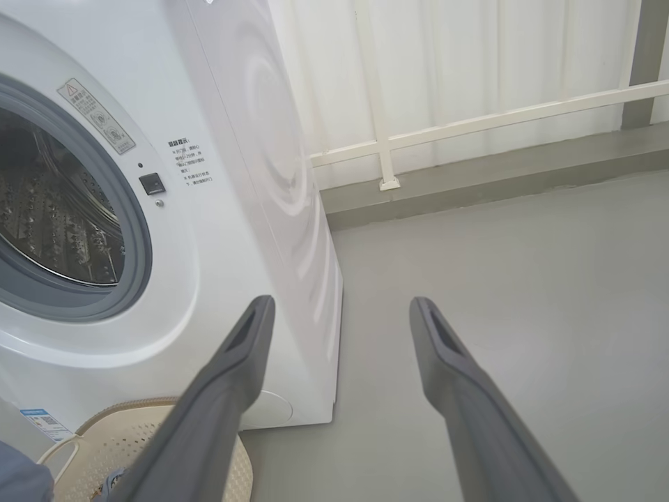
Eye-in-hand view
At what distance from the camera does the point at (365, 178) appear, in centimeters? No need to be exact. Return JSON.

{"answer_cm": 139}

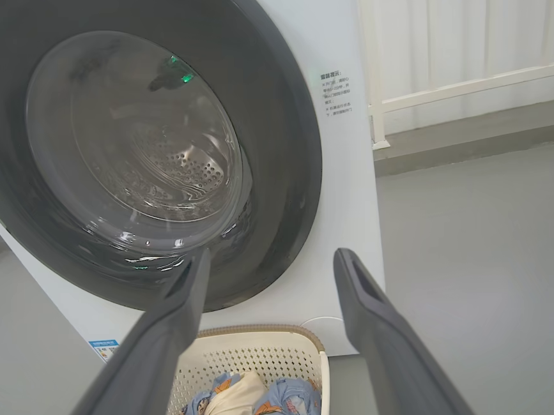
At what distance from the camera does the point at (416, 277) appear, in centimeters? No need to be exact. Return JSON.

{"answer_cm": 75}

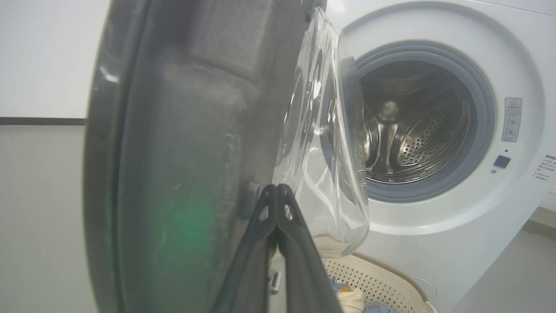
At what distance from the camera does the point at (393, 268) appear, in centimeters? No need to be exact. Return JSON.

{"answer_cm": 56}

